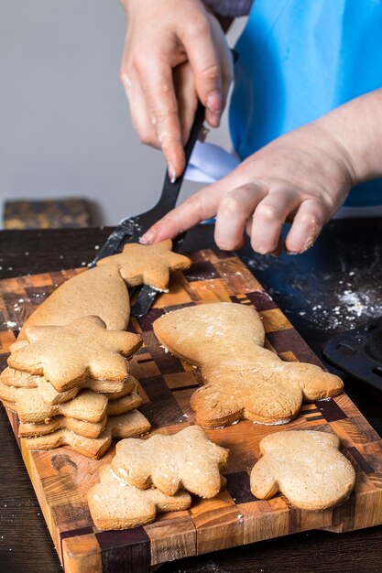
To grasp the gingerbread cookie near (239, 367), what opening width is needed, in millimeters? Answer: Probably around 85 mm.
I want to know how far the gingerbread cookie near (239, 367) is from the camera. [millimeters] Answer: Roughly 882 mm from the viewpoint.
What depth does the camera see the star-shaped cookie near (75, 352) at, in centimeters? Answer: Around 80.9 cm.
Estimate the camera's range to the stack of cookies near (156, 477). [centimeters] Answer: Roughly 77.2 cm.
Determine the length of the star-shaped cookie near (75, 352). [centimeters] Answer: close to 8.7 cm
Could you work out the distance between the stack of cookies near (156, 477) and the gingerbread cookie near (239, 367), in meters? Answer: Straight line: 0.139 m.
